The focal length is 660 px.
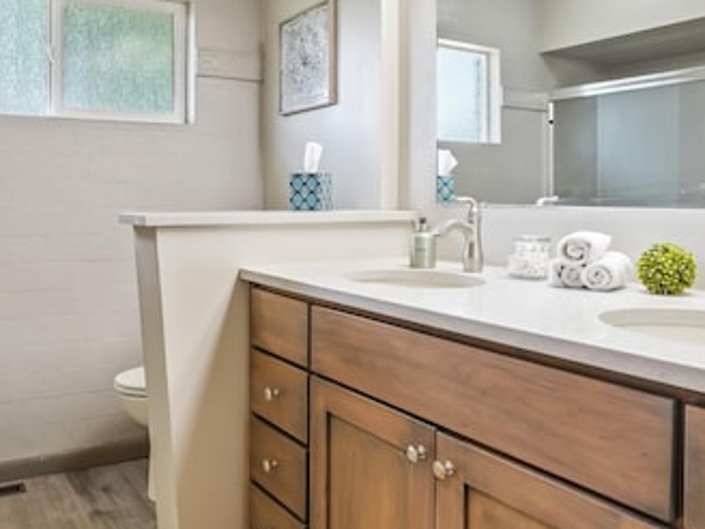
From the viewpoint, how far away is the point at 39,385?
2530 millimetres

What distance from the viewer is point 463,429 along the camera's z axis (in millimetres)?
1192

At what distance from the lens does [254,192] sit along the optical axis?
299 cm

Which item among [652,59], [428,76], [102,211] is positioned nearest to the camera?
[652,59]

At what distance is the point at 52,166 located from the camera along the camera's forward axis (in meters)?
2.47

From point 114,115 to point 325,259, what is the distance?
128 cm

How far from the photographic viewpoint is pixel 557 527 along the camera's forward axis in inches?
41.2

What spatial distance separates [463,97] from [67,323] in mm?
1733

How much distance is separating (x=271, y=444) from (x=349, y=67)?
1341mm

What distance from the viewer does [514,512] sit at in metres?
1.12

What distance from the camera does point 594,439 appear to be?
38.6 inches

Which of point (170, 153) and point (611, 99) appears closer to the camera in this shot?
point (611, 99)

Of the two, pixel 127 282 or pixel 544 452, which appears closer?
pixel 544 452

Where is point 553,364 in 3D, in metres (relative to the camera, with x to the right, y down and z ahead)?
(0.29, 0.14, 1.04)

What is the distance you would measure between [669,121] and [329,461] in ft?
3.54

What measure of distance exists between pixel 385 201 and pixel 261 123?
97 cm

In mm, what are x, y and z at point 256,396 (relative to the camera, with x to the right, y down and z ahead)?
(-270, 355, 1842)

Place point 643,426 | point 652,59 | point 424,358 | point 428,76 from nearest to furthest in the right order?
1. point 643,426
2. point 424,358
3. point 652,59
4. point 428,76

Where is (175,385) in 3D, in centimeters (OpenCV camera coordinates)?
(-48, 32, 177)

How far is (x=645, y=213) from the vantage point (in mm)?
1599

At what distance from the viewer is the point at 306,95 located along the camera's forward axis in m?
2.60

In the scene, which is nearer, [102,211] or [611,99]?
[611,99]

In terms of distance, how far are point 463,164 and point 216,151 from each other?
124cm
